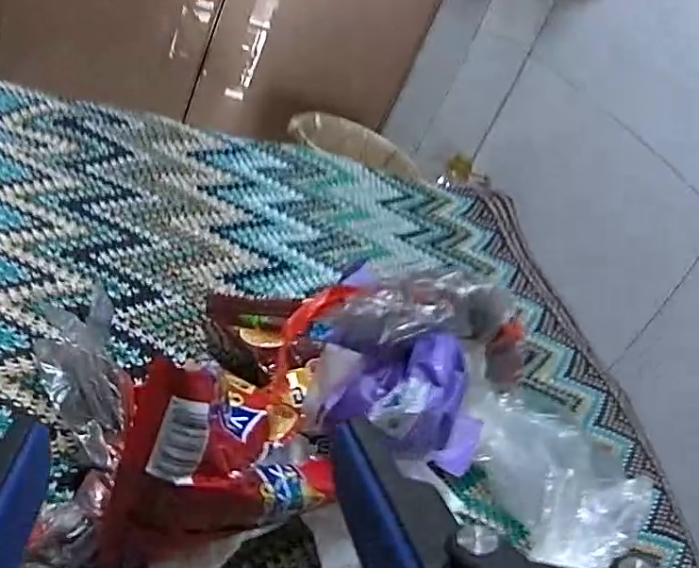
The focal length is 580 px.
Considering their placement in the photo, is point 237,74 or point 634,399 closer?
point 634,399

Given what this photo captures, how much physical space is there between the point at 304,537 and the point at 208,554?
5.1 centimetres

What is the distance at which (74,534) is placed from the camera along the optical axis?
0.493 feet

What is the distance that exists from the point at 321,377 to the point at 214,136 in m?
0.28

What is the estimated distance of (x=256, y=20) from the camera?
1.12 metres

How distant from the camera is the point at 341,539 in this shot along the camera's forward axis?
20.1cm

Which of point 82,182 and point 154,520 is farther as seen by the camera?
point 82,182

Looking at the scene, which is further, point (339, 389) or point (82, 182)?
point (82, 182)

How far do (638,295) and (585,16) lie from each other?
0.54 metres

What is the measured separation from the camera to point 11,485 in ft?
0.27

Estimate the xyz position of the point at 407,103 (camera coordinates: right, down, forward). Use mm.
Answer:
(148, -408, 1288)

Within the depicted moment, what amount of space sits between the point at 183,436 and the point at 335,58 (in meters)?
1.20

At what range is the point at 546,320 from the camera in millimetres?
461

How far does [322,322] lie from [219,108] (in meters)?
1.15

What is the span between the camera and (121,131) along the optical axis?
36.7 cm

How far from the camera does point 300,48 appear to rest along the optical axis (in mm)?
1184

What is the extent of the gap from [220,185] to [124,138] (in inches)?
2.92

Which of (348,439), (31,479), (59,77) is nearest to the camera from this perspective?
(31,479)

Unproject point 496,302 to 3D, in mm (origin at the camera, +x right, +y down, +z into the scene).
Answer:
(62, 8, 236)

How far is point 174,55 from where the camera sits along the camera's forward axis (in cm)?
111.7

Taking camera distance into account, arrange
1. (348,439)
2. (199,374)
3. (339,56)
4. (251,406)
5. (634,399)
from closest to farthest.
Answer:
(348,439), (199,374), (251,406), (634,399), (339,56)

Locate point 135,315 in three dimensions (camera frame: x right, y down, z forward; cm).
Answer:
(-10.0, 1.5, 25.9)

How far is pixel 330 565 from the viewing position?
0.20 metres
